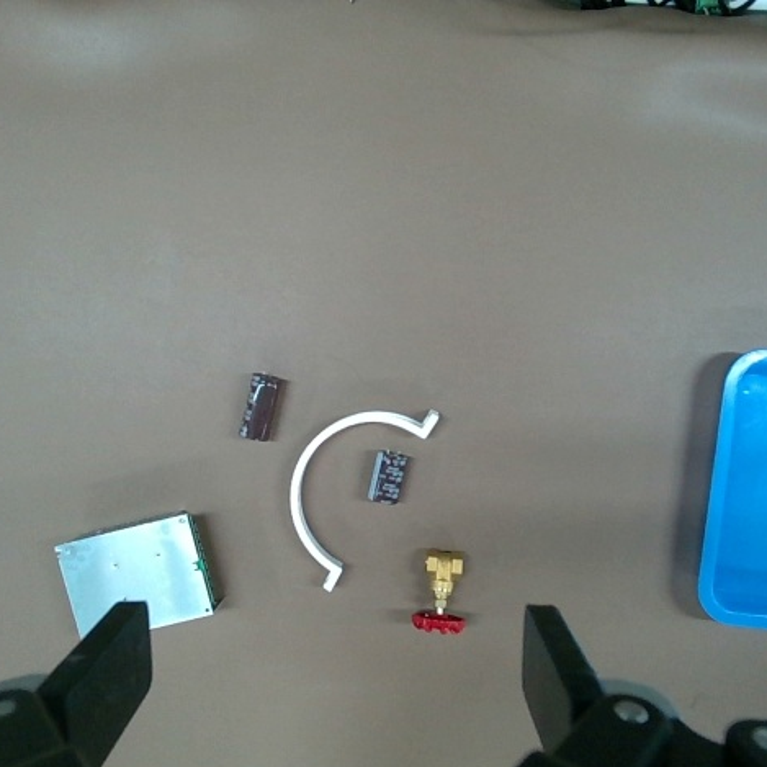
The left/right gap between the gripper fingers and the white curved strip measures 2 centimeters right.
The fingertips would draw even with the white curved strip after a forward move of 43 centimeters.
